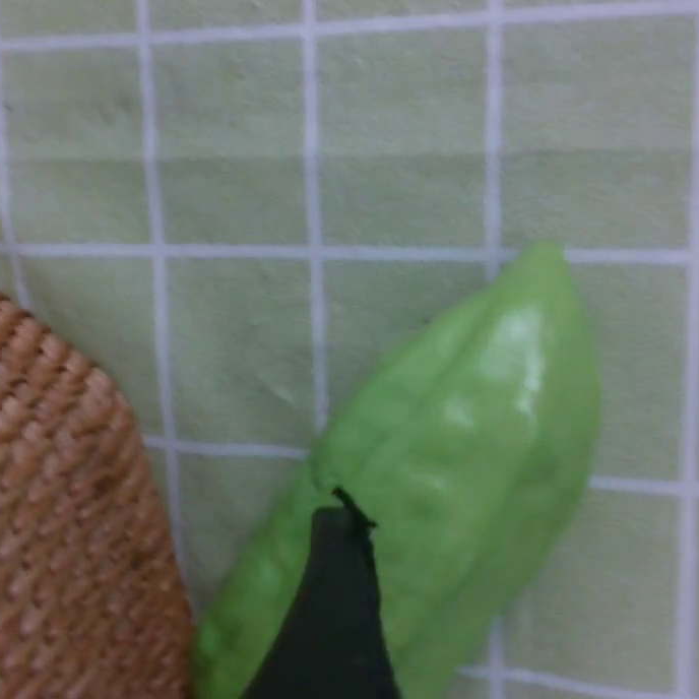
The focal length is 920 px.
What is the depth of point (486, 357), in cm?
17.0
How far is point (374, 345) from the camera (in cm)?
20.7
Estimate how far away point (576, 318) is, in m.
0.171
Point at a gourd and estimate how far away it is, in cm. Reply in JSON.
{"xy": [459, 445], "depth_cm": 16.8}
